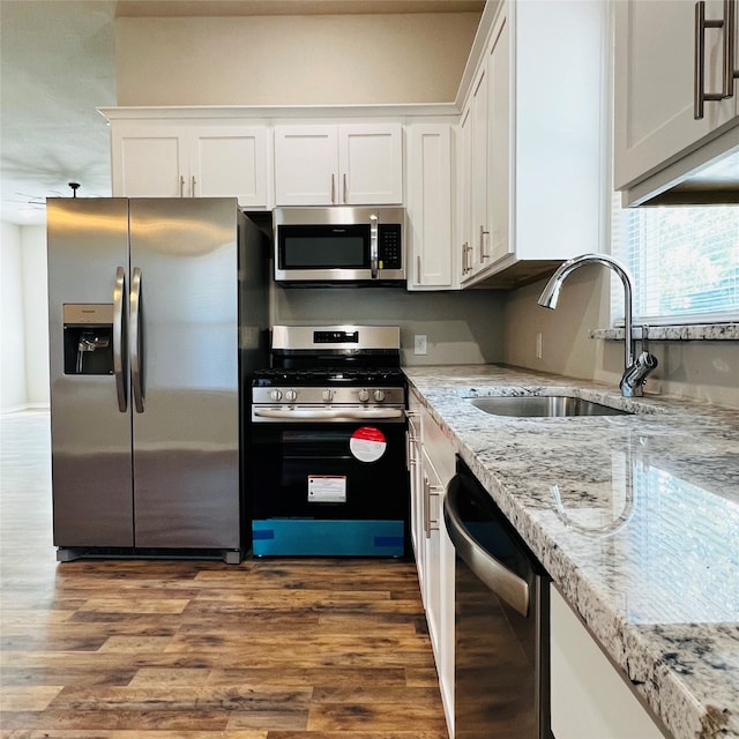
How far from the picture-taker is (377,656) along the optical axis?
1.93 metres

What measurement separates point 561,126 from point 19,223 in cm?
934

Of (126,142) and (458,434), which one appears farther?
(126,142)

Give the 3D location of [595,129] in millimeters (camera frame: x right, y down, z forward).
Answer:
(784, -832, 2047)

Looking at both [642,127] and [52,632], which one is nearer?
[642,127]

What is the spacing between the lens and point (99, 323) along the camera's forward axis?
274 centimetres

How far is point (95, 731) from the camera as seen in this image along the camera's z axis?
1571 mm

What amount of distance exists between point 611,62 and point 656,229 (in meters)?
0.60

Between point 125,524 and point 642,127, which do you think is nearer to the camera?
point 642,127

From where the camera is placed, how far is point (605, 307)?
6.82ft

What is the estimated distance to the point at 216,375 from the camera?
8.93ft

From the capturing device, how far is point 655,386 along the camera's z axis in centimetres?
173

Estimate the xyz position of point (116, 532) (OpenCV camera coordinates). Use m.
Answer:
(-1.19, 0.77, 2.77)

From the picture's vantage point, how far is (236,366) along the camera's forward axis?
272cm

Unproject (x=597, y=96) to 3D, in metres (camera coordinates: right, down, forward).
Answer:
(0.78, -0.94, 2.02)

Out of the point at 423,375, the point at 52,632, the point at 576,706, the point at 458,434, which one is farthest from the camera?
the point at 423,375

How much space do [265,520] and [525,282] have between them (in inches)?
68.9

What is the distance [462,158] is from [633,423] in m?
2.20

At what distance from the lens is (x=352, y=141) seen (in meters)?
3.13

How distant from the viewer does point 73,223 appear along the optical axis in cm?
272

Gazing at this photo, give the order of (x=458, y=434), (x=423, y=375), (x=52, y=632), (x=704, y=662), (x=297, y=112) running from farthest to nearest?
(x=297, y=112) > (x=423, y=375) > (x=52, y=632) > (x=458, y=434) > (x=704, y=662)

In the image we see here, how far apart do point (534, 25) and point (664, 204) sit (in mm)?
1100

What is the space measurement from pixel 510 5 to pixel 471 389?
1.31 metres
